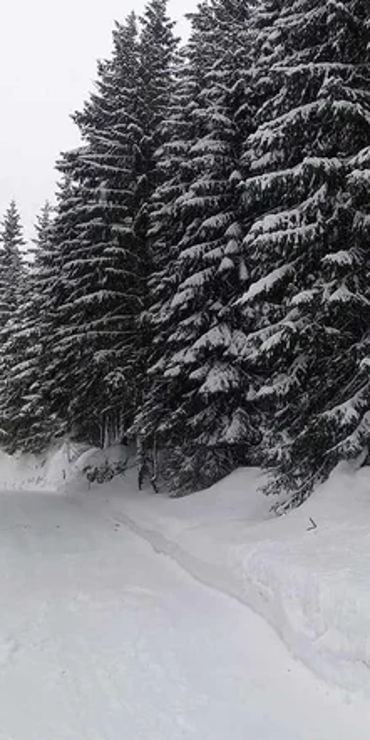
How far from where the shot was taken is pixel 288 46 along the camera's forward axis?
13.5 meters

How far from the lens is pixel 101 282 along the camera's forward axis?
73.9 ft

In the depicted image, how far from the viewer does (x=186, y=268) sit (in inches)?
758

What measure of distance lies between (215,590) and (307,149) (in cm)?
810

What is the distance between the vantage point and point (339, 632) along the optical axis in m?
7.57

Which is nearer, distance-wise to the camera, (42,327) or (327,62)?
(327,62)

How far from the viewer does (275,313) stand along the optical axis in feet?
45.0

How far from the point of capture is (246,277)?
57.2 ft

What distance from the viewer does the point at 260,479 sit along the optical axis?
17098mm

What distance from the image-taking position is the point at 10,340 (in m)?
39.5

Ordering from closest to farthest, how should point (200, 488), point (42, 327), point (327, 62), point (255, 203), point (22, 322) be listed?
point (327, 62), point (255, 203), point (200, 488), point (42, 327), point (22, 322)

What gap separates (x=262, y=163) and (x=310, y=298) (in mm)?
3585

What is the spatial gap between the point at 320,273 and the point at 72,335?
1247cm

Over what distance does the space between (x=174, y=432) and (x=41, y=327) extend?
40.5 feet

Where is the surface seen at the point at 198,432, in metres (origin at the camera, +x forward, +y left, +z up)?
(19.16, -0.37, -1.71)

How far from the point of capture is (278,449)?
13.4 meters

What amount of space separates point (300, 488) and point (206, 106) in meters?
11.8

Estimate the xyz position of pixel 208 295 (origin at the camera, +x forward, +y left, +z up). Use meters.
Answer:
(18.56, -0.64, 2.04)

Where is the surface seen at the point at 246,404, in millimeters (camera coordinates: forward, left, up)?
(18387, -1652, -897)

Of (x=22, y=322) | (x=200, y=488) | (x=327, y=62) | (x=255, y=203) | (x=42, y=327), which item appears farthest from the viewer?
(x=22, y=322)

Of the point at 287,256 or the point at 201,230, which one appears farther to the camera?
the point at 201,230

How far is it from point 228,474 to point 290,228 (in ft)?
27.3
